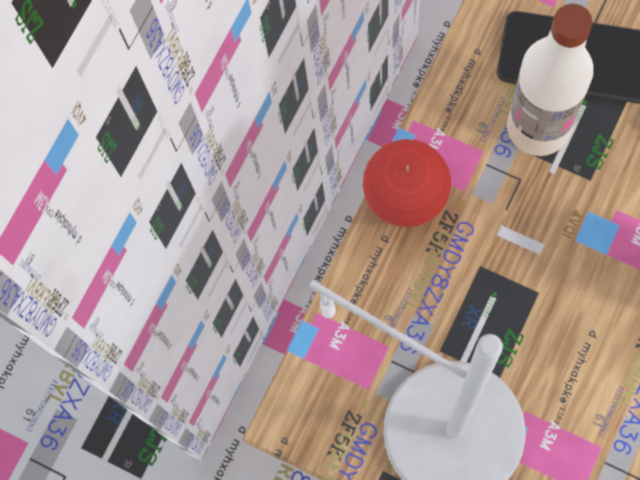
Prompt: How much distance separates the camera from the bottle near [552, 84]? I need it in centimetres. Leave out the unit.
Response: 106.4

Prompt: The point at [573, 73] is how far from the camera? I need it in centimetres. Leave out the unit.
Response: 105.3

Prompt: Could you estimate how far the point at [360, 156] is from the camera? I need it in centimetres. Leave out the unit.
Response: 207.3

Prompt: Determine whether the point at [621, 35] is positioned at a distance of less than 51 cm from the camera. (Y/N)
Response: N

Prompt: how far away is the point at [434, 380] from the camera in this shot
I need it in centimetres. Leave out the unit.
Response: 114.5

